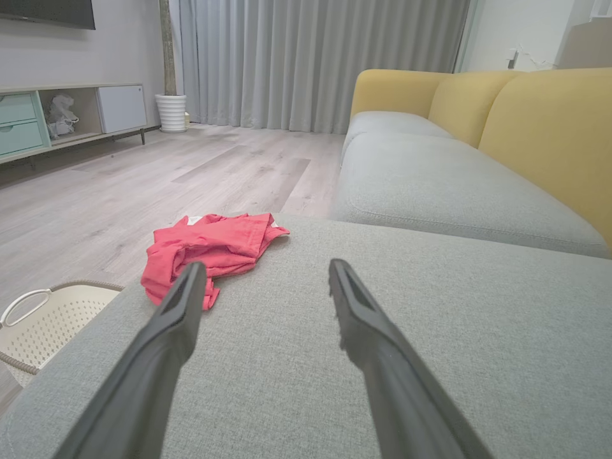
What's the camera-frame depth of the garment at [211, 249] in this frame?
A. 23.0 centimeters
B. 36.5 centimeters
B. 36.5 centimeters
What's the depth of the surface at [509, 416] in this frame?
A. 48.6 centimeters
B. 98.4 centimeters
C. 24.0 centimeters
C. 24.0 centimeters
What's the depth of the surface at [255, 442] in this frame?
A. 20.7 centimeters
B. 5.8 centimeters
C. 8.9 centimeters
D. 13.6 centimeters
A. 20.7 centimeters
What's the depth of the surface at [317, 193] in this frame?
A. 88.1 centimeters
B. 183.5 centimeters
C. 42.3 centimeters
B. 183.5 centimeters
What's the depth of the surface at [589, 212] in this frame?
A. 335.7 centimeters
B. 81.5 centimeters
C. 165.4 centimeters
B. 81.5 centimeters
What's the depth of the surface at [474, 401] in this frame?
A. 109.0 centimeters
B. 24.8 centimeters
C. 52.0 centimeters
B. 24.8 centimeters
